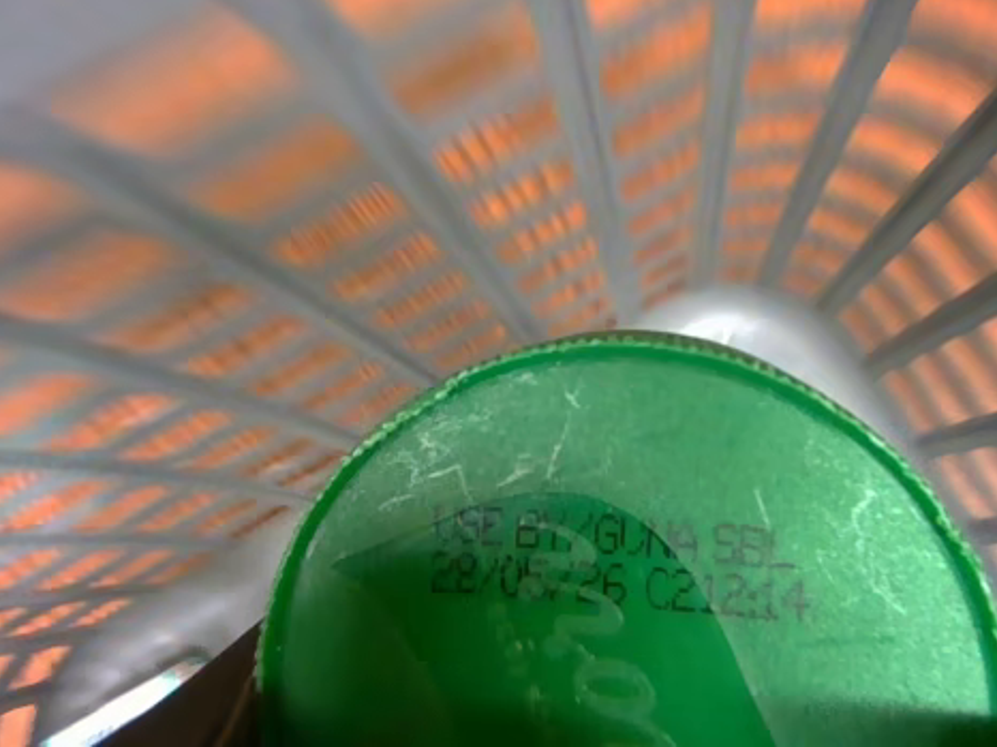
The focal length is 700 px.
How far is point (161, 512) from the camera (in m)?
0.22
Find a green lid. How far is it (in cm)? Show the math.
Position in the image: (625, 555)
Opposite edges: (294, 538), (959, 541)
Apparent size = sqrt((959 - 294)**2 + (541 - 538)**2) = 665 px
Real size ~ 6.5 cm
Depth = focal length * real size / apparent size = 700 * 6.5 / 665 = 6.8 cm
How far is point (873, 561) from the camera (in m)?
0.07
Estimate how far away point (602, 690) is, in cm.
6.5
